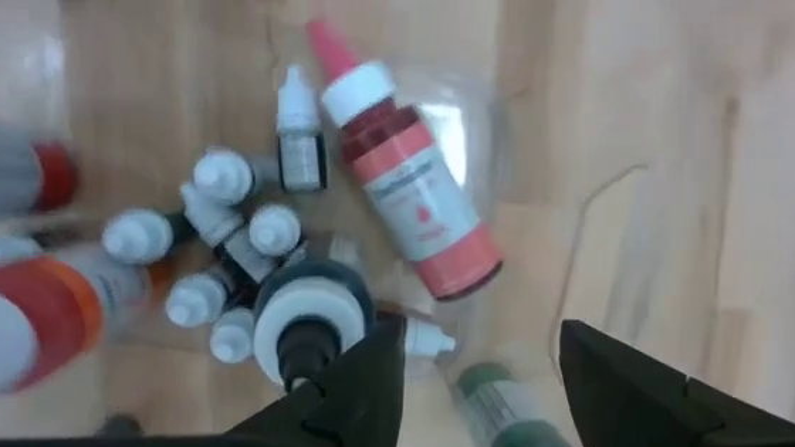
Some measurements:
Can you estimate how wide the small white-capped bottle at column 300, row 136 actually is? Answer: Something like 1.7 cm.
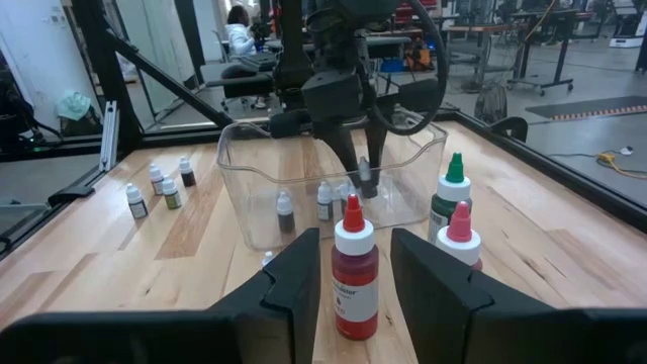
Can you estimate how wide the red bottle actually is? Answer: Something like 3.1 cm.
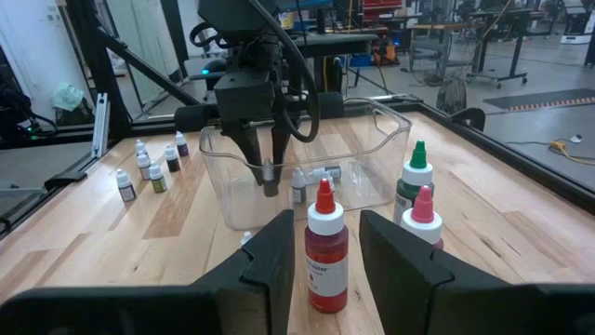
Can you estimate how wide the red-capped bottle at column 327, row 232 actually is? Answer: Something like 3.2 cm.
